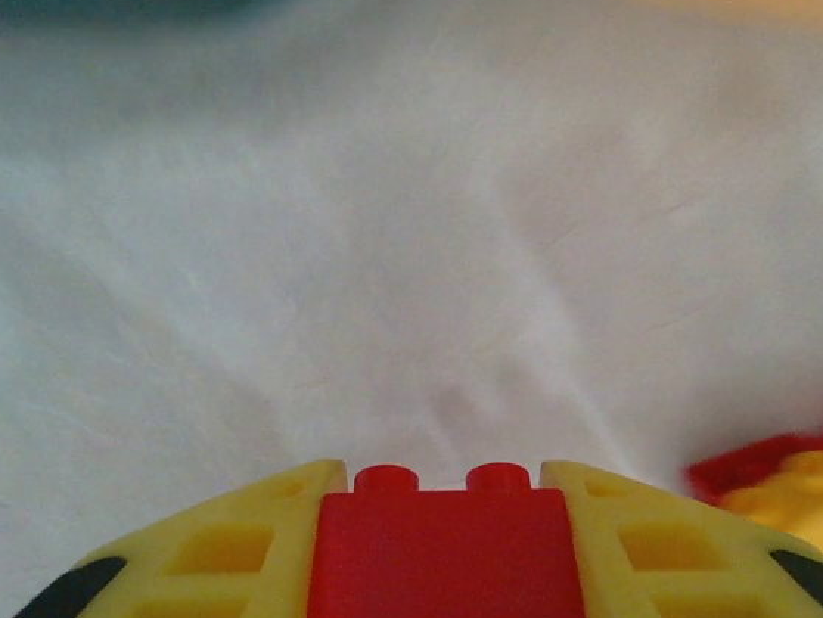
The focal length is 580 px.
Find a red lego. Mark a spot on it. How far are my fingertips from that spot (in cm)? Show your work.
Where the fingertips would meet: pixel (444, 493), depth: about 9.3 cm
Red lego: pixel (446, 555), depth: about 6.8 cm
Forward = object depth - fingertip depth = 6.8 - 9.3 = -2.5 cm
Right of the fingertips: about 0.0 cm
Down from the fingertips: about -0.2 cm
Total distance = sqrt(forward^2 + right^2 + down^2) = sqrt((-2.5)^2 + 0.0^2 + (-0.2)^2) = 2.5 cm
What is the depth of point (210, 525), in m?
0.070
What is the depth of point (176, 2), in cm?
12.3
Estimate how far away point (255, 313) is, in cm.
13.5
